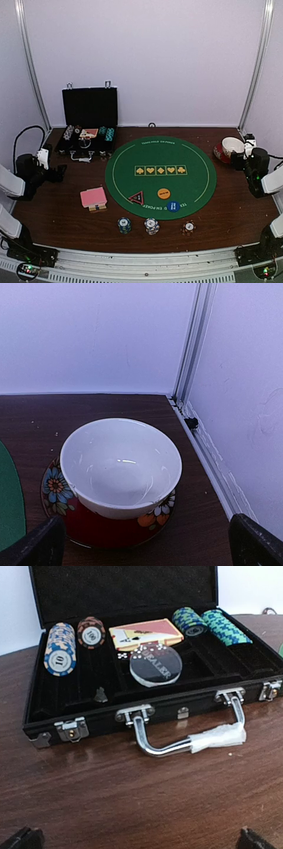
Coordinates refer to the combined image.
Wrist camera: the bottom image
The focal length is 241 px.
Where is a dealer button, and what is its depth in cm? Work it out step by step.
Position in the image: (155, 665)
Edge pixels: (129, 665), (181, 665)
Size in the image = 181 − 129 = 52 px
Actual size ≈ 6.0 cm
Depth = focal length × actual size ÷ size in the image = 241 × 6.0 ÷ 52 = 27.8 cm
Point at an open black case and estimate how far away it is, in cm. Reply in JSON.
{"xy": [156, 714], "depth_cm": 22.0}
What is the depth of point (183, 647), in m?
0.302
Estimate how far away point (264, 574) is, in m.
0.398
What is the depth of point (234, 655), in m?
0.271
